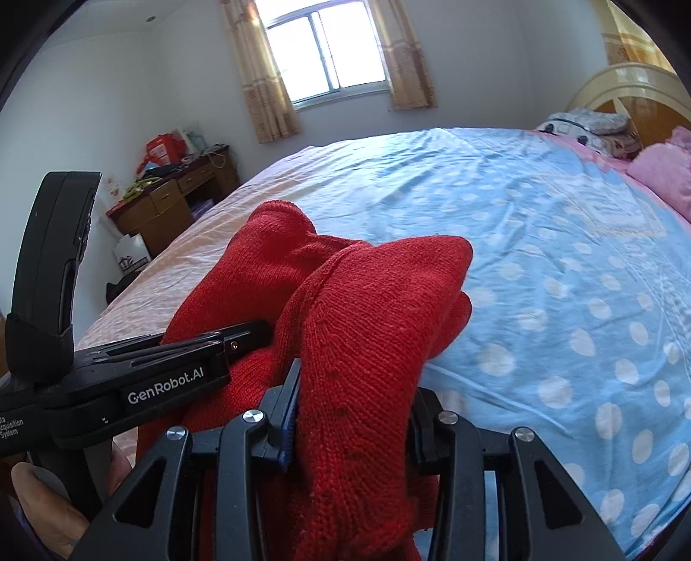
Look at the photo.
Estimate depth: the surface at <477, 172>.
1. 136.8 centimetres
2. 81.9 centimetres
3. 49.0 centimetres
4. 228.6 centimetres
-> 3
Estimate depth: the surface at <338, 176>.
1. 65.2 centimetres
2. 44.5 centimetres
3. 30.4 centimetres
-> 1
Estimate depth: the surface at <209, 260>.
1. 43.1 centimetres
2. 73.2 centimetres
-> 1
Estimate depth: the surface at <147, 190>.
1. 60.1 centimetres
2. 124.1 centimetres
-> 2
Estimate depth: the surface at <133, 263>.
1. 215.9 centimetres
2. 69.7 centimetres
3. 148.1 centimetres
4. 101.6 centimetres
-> 3
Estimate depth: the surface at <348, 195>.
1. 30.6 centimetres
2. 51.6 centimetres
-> 2
